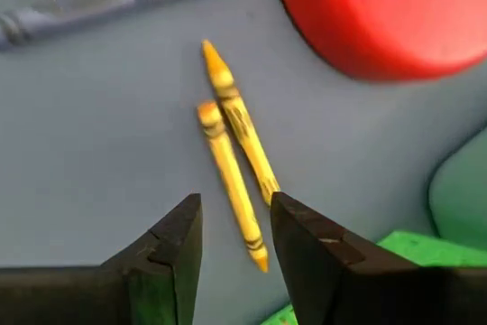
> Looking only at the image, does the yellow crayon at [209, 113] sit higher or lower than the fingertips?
higher
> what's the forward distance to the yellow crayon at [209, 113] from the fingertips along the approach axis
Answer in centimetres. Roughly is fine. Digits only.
2
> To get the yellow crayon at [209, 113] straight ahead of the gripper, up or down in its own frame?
up
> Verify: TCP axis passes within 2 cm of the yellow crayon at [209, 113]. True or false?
false
